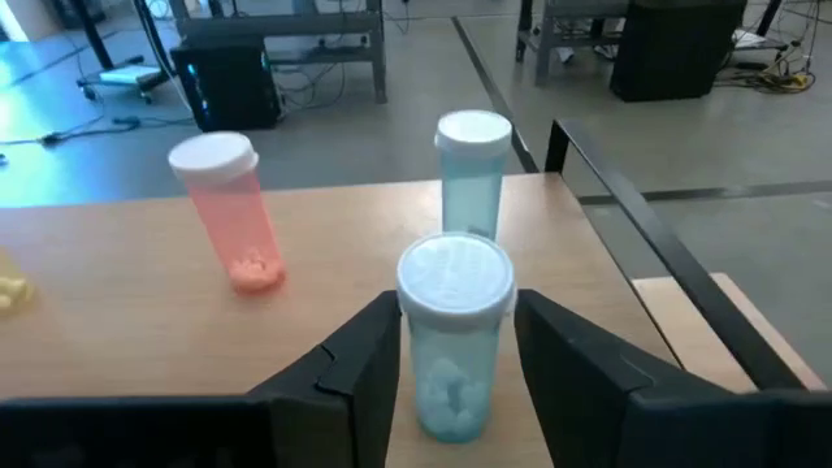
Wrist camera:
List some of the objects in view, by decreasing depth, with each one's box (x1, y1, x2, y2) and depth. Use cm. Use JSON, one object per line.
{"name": "black computer case", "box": [610, 0, 746, 101], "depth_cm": 282.2}
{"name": "gray metal cart", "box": [169, 0, 387, 104], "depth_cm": 276.3}
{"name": "black computer case", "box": [170, 38, 282, 131], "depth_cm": 249.8}
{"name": "pink pill bottle", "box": [169, 133, 285, 294], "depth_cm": 13.5}

